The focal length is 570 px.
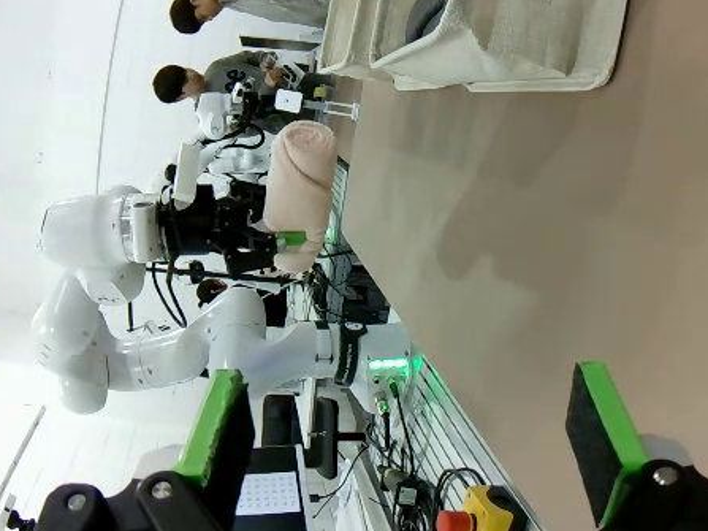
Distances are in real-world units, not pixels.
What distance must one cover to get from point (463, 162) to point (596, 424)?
534 mm

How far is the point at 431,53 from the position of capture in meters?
0.41

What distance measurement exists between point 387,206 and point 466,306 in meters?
0.36

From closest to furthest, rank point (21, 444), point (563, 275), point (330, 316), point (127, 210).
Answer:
point (563, 275) → point (127, 210) → point (330, 316) → point (21, 444)

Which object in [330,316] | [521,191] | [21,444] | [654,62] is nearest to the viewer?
[654,62]

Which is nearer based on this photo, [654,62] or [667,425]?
[667,425]

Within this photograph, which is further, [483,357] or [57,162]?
[57,162]

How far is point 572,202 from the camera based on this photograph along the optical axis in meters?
0.40

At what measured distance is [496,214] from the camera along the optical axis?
20.76 inches

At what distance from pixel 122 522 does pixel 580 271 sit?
0.36 meters

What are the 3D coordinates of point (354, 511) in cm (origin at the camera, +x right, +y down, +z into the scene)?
(-1.1, 62.9, 138.0)

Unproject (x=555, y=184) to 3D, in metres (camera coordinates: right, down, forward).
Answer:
(0.158, -0.063, 0.429)

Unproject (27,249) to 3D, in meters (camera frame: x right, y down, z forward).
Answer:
(-2.887, -0.106, 4.498)

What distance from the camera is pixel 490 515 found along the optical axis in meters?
0.67

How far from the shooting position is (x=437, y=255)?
0.67m

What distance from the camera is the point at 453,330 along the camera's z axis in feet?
1.96

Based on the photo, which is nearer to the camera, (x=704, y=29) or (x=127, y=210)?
(x=704, y=29)

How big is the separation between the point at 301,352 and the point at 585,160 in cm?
80.3

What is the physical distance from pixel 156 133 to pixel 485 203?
4.70 metres

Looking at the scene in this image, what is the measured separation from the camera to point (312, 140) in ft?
2.06

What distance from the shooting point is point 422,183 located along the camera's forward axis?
75.3 cm

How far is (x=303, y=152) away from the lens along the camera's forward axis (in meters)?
0.63
